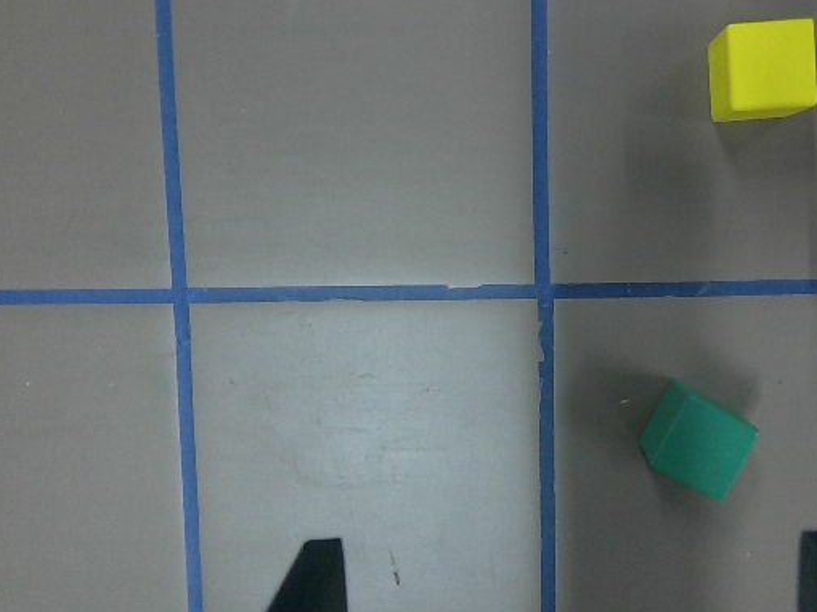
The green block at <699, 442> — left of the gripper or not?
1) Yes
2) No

2

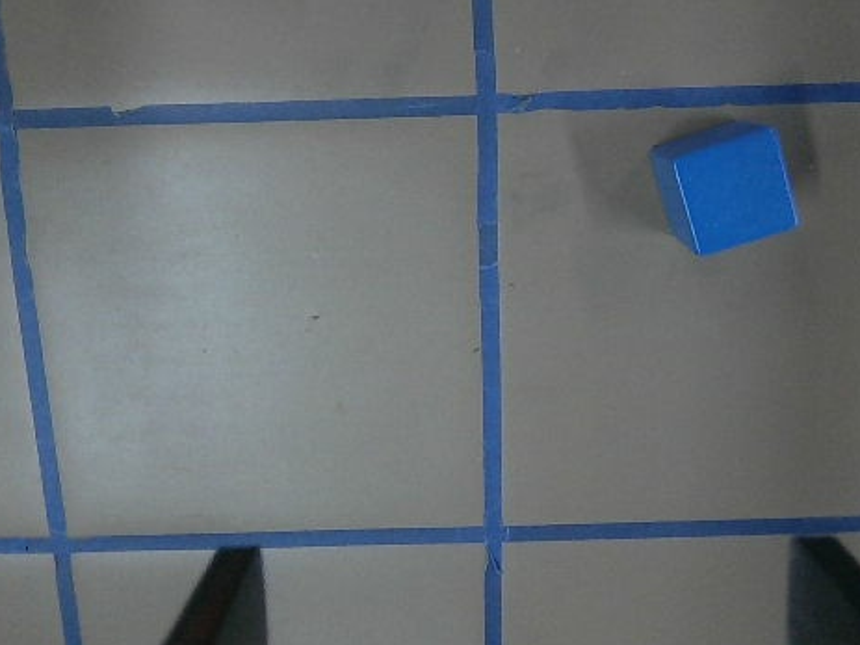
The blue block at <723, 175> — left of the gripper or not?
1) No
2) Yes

1

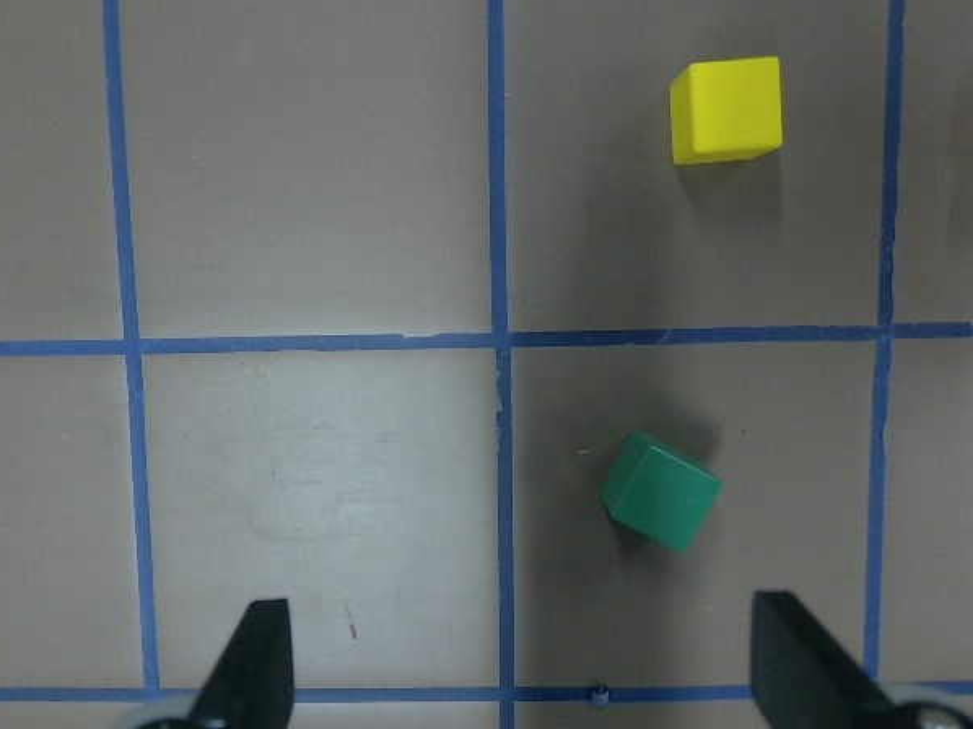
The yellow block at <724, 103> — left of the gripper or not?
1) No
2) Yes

1

